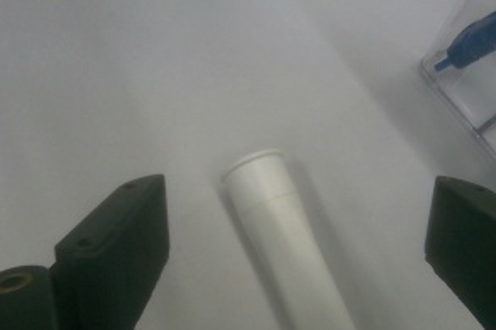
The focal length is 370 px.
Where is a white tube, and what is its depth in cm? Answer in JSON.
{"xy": [258, 181], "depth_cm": 13.3}
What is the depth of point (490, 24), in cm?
14.0
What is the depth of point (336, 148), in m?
0.162
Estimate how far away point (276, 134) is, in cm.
16.5
